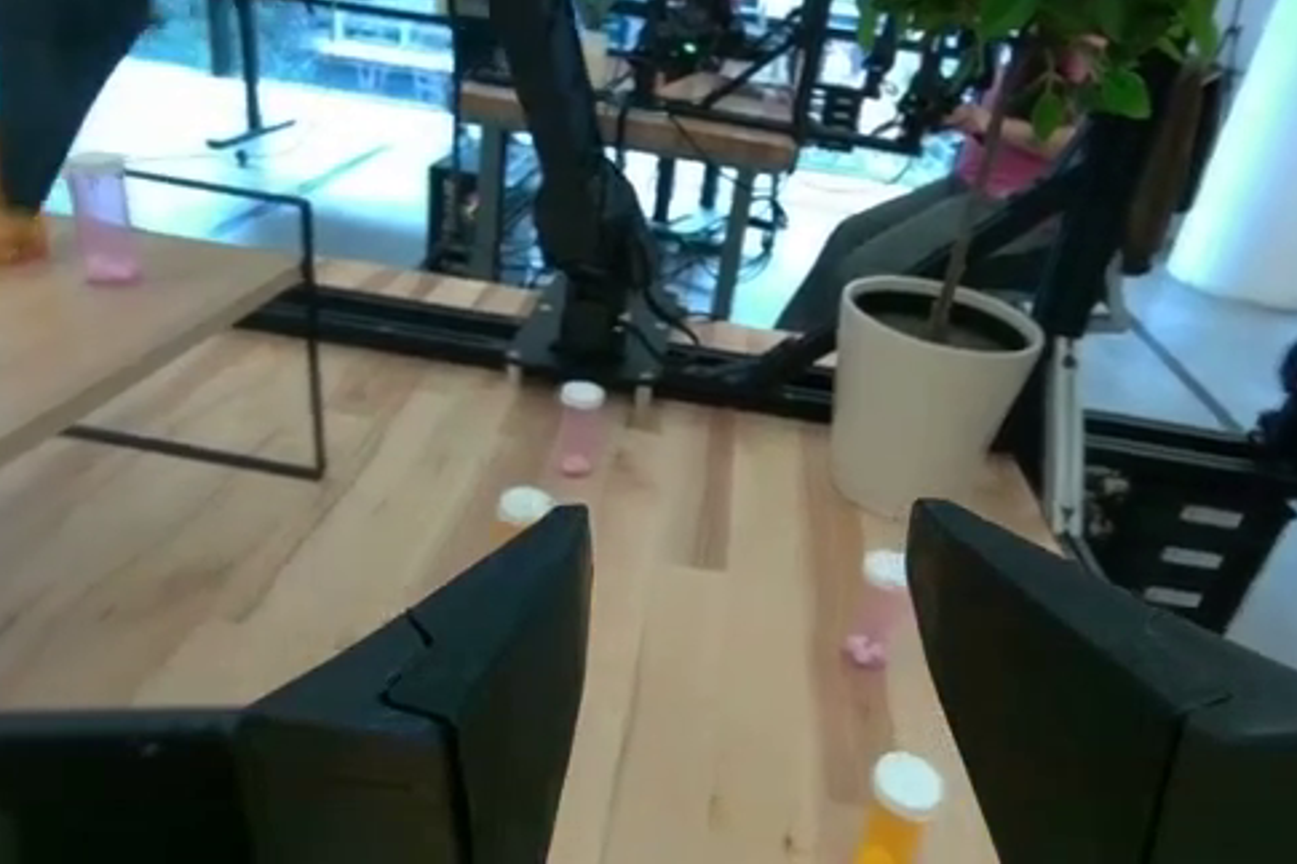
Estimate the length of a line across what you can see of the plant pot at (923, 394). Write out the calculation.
Actual span ≈ 11.5 cm
Edge pixels: (834, 391), (1010, 408)
Span in pixels = √((1010 - 834)² + (408 - 391)²) = 177 px
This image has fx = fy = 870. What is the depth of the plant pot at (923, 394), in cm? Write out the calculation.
Depth = focal length × actual span / span in pixels = 870 × 11.5 / 177 = 56.5 cm
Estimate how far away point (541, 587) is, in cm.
8.0
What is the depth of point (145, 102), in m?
3.96
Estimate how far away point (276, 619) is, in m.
0.44
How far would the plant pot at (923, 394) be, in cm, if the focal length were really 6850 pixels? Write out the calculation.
Depth = focal length × actual span / span in pixels = 6850 × 11.5 / 177 = 445.1 cm
